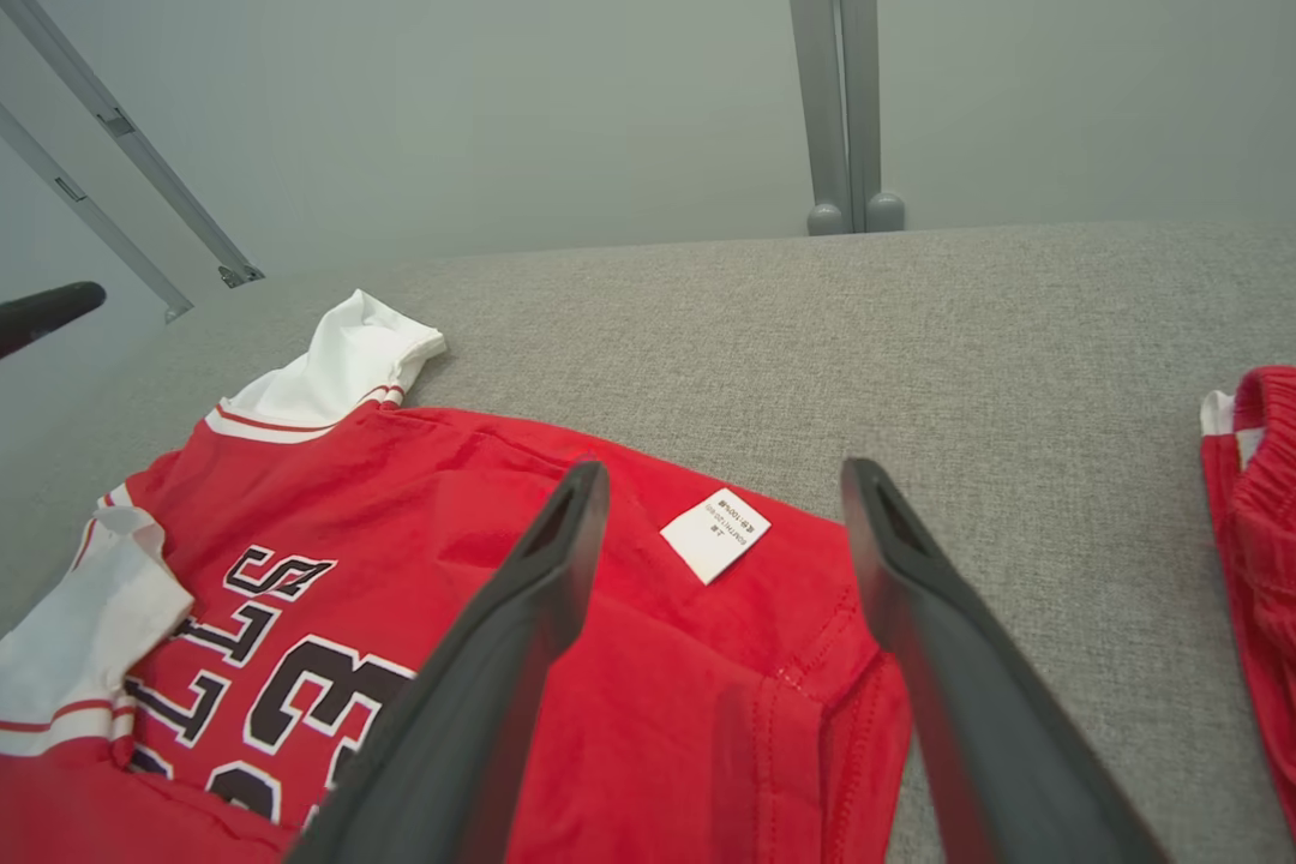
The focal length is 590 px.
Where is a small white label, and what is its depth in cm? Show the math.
Location: (717, 534)
Endpoints: (683, 559), (746, 504)
Span in the image = √((746 − 683)² + (559 − 504)²) = 84 px
Actual span ≈ 2.9 cm
Depth = focal length × actual span ÷ span in the image = 590 × 2.9 ÷ 84 = 20.4 cm
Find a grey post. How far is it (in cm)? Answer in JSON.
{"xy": [864, 109], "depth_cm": 51.7}
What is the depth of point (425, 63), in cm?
57.8
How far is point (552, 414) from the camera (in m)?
0.274
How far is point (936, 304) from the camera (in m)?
0.274
